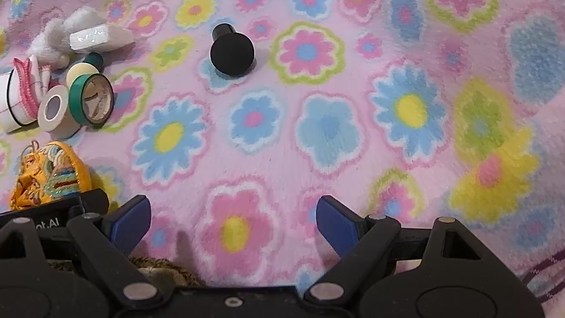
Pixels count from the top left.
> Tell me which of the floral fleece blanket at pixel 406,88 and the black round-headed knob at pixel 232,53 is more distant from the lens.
The black round-headed knob.
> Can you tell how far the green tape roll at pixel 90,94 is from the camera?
11.0 in.
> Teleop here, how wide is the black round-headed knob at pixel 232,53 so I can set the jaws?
1.5 in.
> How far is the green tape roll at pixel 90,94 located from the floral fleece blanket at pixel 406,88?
10.8 in.
